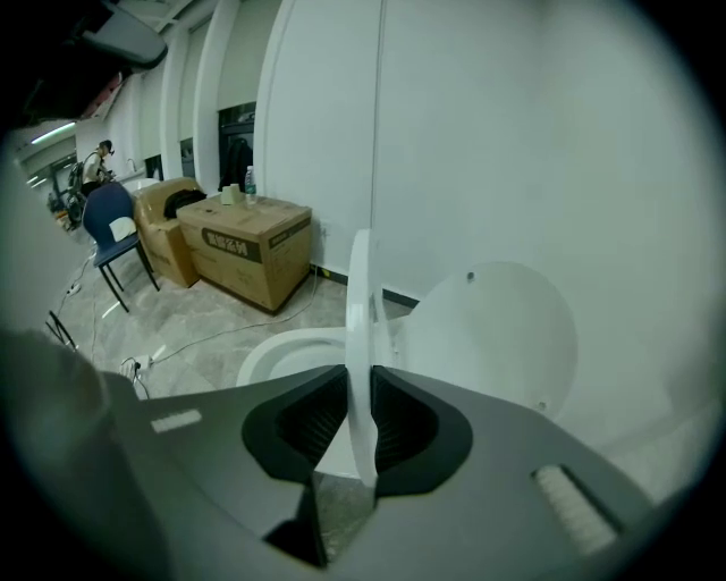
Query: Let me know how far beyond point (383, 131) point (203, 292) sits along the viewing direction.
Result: By about 27.0 centimetres.
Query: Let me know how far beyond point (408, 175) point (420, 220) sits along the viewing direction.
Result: By about 12.5 centimetres.
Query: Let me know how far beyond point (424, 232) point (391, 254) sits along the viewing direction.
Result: By about 15.3 centimetres.
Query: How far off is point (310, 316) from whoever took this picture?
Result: Close to 105.5 centimetres.
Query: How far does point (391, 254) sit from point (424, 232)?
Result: Roughly 25.6 centimetres in a straight line.
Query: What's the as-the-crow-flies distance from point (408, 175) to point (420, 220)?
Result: It comes to 25.6 centimetres.
